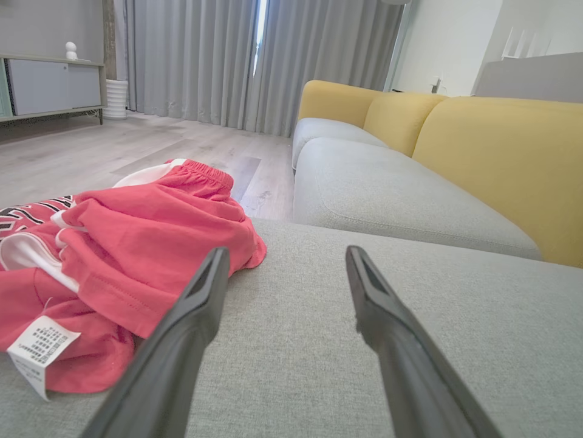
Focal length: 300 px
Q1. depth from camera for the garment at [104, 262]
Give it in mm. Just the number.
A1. 196

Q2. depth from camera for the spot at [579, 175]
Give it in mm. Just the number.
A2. 685

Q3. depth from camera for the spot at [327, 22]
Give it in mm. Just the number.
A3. 3236

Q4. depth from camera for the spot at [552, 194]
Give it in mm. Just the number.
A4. 744

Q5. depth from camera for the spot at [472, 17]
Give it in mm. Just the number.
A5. 1831

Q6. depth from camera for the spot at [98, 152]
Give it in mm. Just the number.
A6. 1867

